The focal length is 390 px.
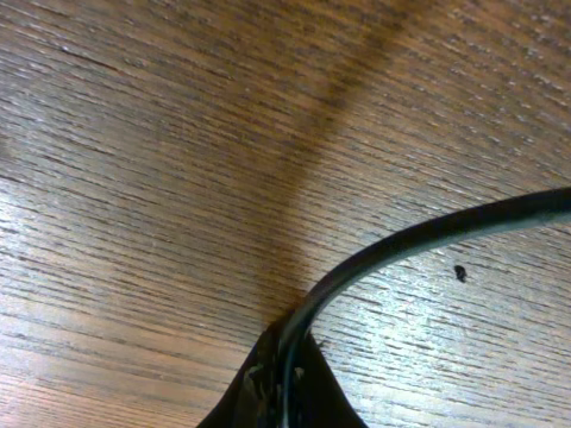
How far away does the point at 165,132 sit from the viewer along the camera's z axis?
2.74 inches

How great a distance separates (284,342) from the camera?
84 mm

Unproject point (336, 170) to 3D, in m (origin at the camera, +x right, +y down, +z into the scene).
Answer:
(0.009, -0.008, 0.072)

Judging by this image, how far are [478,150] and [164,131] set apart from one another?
2.22 inches

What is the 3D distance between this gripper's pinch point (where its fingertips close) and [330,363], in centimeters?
1.2

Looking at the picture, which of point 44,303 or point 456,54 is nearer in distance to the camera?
point 456,54

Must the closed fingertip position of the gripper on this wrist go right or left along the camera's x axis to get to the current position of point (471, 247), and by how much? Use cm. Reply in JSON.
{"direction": "right", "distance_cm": 3.7}

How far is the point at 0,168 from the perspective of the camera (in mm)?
75

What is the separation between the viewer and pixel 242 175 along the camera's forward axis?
73 millimetres

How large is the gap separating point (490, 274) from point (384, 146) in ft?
0.130

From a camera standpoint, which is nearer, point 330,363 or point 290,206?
point 290,206

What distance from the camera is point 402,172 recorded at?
7.1cm

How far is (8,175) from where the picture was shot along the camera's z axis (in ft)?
0.248

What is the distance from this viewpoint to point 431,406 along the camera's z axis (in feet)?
0.356

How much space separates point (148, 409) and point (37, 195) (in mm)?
72

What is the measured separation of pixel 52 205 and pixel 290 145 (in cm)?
5.0

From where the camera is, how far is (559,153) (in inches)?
2.68

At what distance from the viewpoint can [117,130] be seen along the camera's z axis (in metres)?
0.070

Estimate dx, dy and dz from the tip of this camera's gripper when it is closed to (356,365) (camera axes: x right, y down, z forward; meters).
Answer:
(0.017, 0.006, 0.005)

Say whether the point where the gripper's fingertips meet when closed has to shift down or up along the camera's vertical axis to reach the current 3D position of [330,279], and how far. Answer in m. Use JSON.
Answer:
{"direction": "up", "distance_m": 0.020}

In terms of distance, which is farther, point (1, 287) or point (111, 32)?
point (1, 287)

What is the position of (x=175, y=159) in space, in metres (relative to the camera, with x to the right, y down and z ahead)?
(-0.020, -0.010, 0.072)

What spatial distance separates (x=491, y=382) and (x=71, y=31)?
123 mm

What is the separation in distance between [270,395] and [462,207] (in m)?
0.050

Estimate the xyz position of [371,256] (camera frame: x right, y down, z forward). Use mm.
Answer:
(17, 8, 75)
